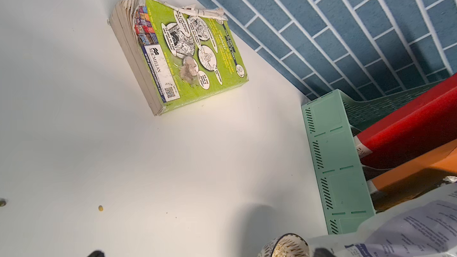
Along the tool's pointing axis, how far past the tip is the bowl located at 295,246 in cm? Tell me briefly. 12.1 cm forward.
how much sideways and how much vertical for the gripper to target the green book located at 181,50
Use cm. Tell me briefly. I'd say 3.6 cm left and 5.1 cm up.
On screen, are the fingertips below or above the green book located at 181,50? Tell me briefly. In the image, the fingertips are below the green book located at 181,50.
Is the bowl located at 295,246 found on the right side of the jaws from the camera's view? Yes.
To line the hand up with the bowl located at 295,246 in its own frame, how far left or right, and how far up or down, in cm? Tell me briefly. Go 11.1 cm right and 15.8 cm down.
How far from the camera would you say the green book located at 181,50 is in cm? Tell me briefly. Roughly 27.3 cm.
